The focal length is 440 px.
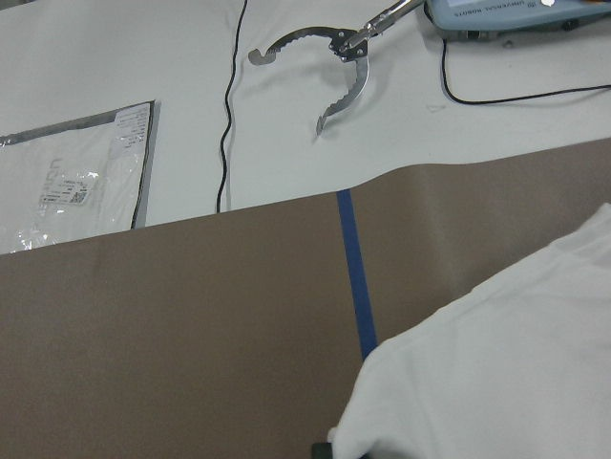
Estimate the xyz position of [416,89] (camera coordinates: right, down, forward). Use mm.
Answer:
(131, -168, 525)

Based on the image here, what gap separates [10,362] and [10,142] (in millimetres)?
439

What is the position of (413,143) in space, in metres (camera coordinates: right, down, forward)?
(0.116, -0.095, 0.480)

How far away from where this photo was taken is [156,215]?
0.493m

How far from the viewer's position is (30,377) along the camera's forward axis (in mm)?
293

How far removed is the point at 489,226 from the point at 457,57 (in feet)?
1.094

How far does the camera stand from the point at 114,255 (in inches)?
13.22

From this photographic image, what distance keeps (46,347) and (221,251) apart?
135 millimetres

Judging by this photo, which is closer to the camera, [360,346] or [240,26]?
[360,346]

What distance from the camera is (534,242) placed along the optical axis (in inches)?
10.89

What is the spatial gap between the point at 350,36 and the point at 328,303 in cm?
38.8

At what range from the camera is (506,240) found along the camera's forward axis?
0.922 ft

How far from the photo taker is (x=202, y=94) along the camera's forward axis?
59.8 centimetres

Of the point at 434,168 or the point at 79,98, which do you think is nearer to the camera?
the point at 434,168

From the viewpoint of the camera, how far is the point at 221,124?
0.556m

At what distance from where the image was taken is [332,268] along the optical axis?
0.294 meters

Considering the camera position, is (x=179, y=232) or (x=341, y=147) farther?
(x=341, y=147)

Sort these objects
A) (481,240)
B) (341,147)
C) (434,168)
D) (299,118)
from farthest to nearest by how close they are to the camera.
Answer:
(299,118)
(341,147)
(434,168)
(481,240)

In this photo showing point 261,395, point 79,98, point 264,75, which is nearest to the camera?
point 261,395

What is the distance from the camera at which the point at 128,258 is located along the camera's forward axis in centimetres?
33.1

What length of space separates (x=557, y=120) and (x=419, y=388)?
14.70 inches

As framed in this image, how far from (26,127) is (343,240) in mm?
559

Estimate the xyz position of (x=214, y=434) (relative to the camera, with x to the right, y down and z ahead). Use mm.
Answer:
(-52, 114, 250)
